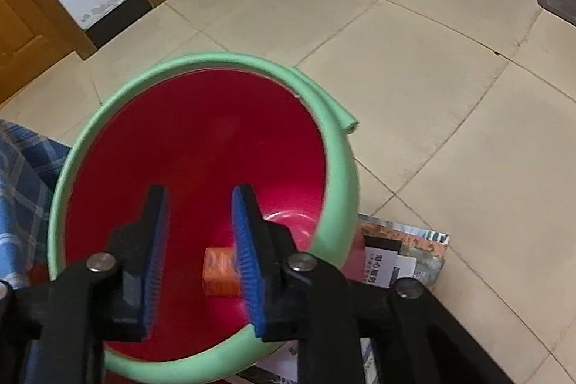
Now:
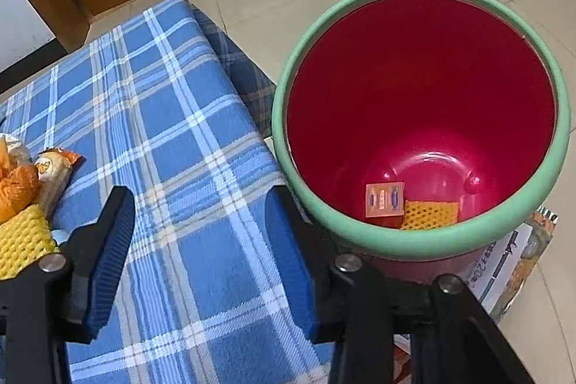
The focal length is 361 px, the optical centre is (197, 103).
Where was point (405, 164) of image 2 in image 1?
hidden
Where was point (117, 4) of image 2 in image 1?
[5, 99]
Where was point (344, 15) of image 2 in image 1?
[109, 119]
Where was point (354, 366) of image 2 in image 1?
on the gripper
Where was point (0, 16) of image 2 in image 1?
out of view
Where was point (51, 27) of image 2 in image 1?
out of view
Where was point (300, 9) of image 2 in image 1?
hidden
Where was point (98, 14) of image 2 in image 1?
out of view
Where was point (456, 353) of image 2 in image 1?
on the gripper
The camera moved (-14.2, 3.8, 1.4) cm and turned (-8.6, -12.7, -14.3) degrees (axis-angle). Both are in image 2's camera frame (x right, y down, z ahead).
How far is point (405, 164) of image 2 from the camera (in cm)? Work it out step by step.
Match in image 1: hidden, so can't triangulate
Estimated depth ~ 41.4 cm
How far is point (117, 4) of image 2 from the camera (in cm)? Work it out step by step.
Match in image 1: (5, 99)
Lens distortion: too large to triangulate
Estimated depth ~ 213.6 cm
